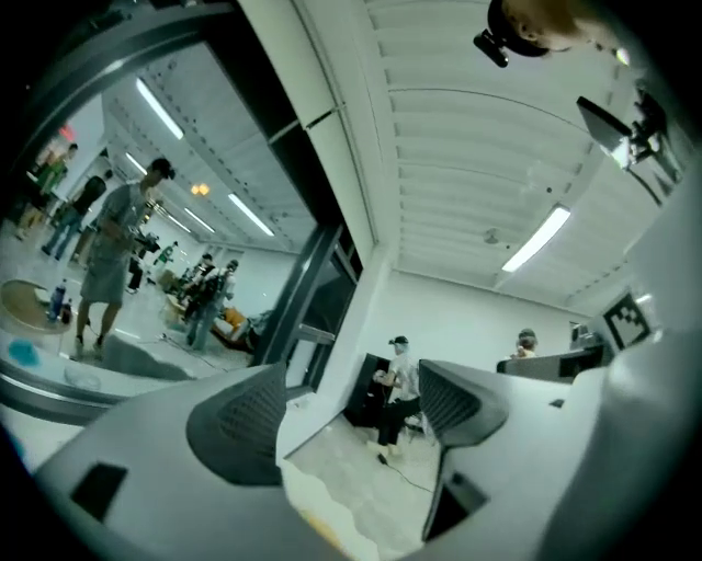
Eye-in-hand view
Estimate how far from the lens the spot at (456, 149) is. 1.08 m.
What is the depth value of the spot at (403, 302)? Approximately 2.94 m.
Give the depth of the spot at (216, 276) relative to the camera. Depth: 2.27 m.
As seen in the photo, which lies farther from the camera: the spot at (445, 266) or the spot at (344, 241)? The spot at (445, 266), by depth.
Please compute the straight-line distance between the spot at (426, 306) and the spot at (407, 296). Approximately 0.39 m.
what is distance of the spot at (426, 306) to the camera Depth: 2.83 m.
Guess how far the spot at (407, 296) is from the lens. Maybe 2.97 m.
